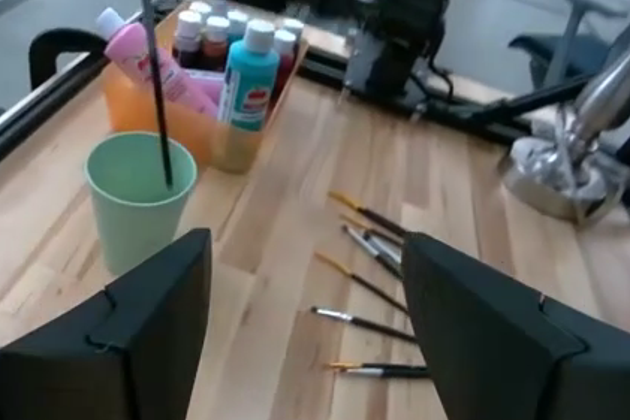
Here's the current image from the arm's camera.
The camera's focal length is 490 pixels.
(1) A bar sliding in from the right side of the image would reach which one last, the teal bottle near (253, 59) or the pink bottle near (127, 51)?
Solution: the pink bottle
(2) If a robot used the teal bottle near (253, 59)'s position as its estimate of where the green cup is, which way would that estimate be off in the image, left or right?
Solution: right
(3) If the picture were flipped upside down, would the green cup be below the teal bottle near (253, 59)?
Solution: no
(4) Moving sideways, through which edge could the green cup leave the frame after the shorter trip: left or right?
Solution: left
